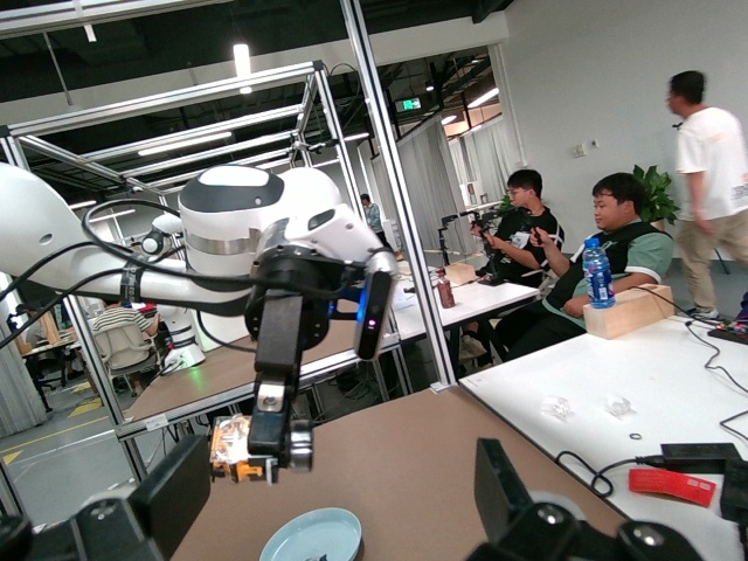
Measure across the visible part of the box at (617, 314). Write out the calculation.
Real size: about 27.5 cm
Endpoints: (586, 326), (671, 295)
Size in the image = sqrt((671 - 586)^2 + (326 - 295)^2) = 90 px
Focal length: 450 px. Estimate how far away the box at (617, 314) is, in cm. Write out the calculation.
Depth = focal length * real size / size in the image = 450 * 27.5 / 90 = 137.5 cm
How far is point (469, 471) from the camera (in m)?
0.93
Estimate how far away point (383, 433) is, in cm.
117.9
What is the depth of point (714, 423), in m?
0.87
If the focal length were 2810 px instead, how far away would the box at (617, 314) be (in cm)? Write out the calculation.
Depth = focal length * real size / size in the image = 2810 * 27.5 / 90 = 858.6 cm
